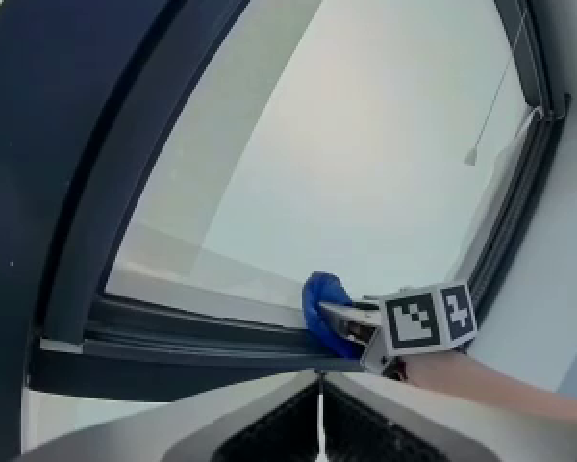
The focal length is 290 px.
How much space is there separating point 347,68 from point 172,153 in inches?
9.01

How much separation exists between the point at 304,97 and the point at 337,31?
0.304 ft

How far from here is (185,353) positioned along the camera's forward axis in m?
0.247

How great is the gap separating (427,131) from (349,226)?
219 millimetres

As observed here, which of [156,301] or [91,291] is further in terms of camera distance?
[156,301]

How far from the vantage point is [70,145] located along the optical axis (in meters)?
0.134

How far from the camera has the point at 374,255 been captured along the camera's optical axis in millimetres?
475

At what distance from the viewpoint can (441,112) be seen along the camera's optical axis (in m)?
0.444

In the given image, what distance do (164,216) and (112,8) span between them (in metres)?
0.191

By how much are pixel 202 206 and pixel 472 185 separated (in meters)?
0.597

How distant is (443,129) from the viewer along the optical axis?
0.463m

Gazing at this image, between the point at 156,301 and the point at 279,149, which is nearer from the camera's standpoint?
the point at 156,301

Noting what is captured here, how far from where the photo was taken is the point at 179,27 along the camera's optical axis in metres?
0.157

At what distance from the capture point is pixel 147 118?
0.556 feet

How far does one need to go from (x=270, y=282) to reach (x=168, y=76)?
274 millimetres

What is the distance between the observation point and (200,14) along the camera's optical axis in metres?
0.160

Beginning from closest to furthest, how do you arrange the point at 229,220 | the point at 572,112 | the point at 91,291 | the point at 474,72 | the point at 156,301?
1. the point at 91,291
2. the point at 156,301
3. the point at 229,220
4. the point at 474,72
5. the point at 572,112

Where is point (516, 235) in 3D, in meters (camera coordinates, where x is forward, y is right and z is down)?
(0.644, 0.609, 0.015)

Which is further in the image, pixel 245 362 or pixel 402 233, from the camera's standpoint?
pixel 402 233

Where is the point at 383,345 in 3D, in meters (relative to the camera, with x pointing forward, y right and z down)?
(0.287, 0.100, 0.123)

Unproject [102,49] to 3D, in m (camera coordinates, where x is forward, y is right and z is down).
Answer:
(0.126, -0.099, -0.094)

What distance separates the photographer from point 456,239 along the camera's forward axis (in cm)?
63.6

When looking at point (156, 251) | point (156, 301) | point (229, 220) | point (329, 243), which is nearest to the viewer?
point (156, 301)
